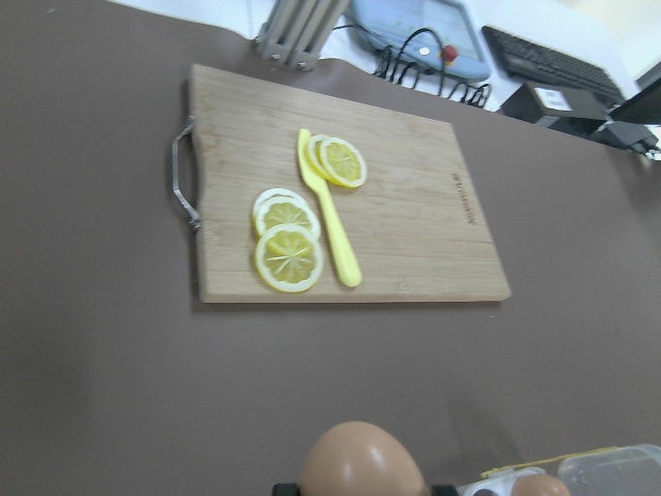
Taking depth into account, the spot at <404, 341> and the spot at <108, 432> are 26.9 centimeters apart.
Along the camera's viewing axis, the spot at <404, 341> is 46.5 centimeters out.
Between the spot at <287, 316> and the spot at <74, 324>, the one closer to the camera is the spot at <74, 324>.
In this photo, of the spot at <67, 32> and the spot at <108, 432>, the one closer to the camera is the spot at <108, 432>.
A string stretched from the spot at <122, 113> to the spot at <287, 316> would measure 24.8 centimeters.
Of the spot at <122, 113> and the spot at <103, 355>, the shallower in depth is the spot at <103, 355>.
